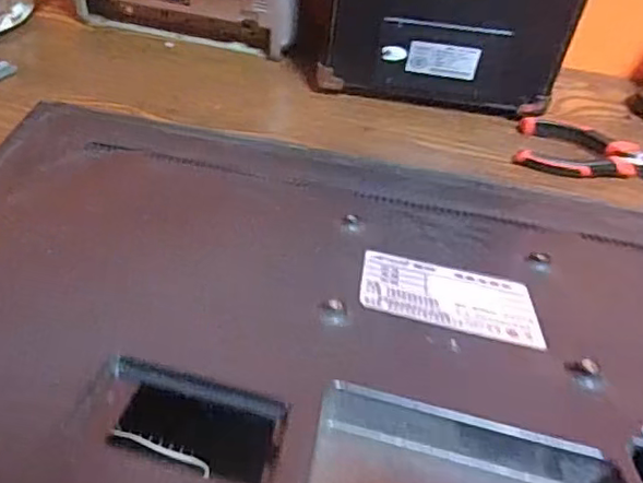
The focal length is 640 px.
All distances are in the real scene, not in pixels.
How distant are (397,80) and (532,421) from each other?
42.1 cm

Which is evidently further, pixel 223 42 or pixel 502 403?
pixel 223 42

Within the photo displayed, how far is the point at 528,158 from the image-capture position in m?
0.576

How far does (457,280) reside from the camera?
1.076ft

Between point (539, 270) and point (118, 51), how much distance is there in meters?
0.510

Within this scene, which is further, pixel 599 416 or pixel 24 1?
pixel 24 1

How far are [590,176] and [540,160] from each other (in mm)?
41

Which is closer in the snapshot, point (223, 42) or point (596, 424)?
point (596, 424)

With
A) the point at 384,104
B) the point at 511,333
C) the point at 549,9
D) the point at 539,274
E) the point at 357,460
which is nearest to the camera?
the point at 357,460

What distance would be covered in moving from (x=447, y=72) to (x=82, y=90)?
0.354 m

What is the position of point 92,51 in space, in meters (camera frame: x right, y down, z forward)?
(-0.248, -0.205, 0.664)

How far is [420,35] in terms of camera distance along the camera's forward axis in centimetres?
57.8

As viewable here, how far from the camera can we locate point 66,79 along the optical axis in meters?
0.629

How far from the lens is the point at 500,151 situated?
1.951 feet

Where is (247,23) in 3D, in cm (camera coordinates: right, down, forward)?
(-7.9, -22.9, 66.9)

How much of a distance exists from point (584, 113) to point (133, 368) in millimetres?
554

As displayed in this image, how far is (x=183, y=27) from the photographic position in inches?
27.52

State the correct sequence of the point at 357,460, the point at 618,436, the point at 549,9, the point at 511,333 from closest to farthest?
the point at 357,460 → the point at 618,436 → the point at 511,333 → the point at 549,9

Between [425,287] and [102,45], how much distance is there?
0.518m

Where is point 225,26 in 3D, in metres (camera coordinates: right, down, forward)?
(-0.104, -0.231, 0.681)

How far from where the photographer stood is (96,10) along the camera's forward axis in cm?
67.9

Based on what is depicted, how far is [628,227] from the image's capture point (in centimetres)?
48.0

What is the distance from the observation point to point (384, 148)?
0.578 meters
